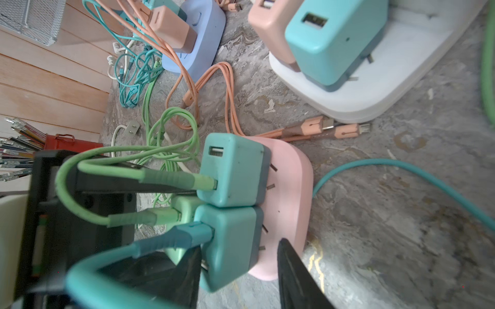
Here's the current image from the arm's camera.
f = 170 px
Starting at the teal plug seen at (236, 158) in the picture, would you move down or up to reach the pink power strip?
(A) down
(B) up
=> A
Relative to the gripper, is the pink power strip on the right or the left in this photo?
(A) left
(B) right
=> B
i'm wondering: would 60 millimeters forward take the fingertips past the pink power strip?
(A) Yes
(B) No
=> A
